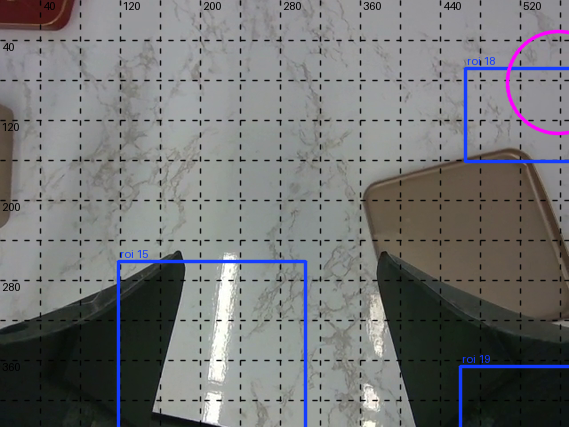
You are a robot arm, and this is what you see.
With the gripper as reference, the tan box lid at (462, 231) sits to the right.
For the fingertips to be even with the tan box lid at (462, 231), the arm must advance 149 mm.
